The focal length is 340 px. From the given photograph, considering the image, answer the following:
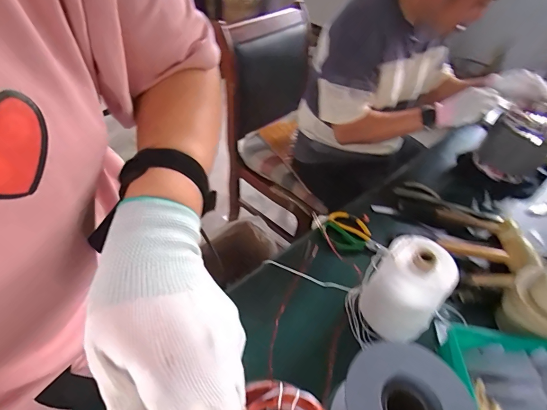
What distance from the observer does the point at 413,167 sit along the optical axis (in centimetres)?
99.3

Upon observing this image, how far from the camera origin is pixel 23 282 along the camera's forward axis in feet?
0.69

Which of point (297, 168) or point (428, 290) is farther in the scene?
point (297, 168)

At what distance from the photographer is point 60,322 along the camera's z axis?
0.26m

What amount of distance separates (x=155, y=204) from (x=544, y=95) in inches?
40.30

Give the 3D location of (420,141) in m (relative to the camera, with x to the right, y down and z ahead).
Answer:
(0.546, -0.237, 1.288)

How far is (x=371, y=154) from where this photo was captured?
1.14 meters

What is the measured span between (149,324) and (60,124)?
4.91 inches

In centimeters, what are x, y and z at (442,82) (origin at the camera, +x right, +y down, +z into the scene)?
(55.6, -40.6, 114.8)

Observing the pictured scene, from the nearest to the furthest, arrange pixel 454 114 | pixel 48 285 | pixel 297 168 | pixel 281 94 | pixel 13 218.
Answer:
pixel 13 218
pixel 48 285
pixel 454 114
pixel 297 168
pixel 281 94

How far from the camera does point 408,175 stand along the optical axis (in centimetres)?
98.5

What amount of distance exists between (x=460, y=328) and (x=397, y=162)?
2.914 ft

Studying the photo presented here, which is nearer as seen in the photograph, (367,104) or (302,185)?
(367,104)

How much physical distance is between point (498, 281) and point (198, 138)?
65.7 cm

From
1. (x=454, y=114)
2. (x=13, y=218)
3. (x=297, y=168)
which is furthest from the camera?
(x=297, y=168)

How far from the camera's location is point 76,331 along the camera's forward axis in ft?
0.92

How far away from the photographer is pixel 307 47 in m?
1.05

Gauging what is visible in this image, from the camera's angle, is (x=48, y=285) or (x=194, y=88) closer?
(x=48, y=285)

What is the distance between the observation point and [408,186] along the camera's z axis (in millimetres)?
896

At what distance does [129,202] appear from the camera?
0.759 feet

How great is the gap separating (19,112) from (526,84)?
1.09 m

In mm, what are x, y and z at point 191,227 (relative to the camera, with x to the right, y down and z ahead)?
(-59, 16, 243)

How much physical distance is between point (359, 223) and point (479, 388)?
37.6 centimetres
